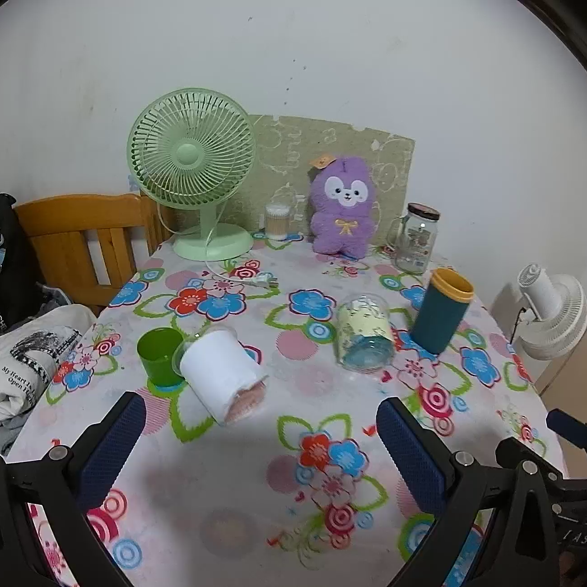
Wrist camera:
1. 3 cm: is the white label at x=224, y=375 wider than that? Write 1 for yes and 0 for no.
1
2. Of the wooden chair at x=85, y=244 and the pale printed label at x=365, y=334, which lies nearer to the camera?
The pale printed label
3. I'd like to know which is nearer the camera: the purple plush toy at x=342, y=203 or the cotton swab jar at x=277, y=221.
The purple plush toy
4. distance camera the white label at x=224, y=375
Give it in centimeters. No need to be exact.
24 cm
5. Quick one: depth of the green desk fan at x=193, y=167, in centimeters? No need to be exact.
39 cm
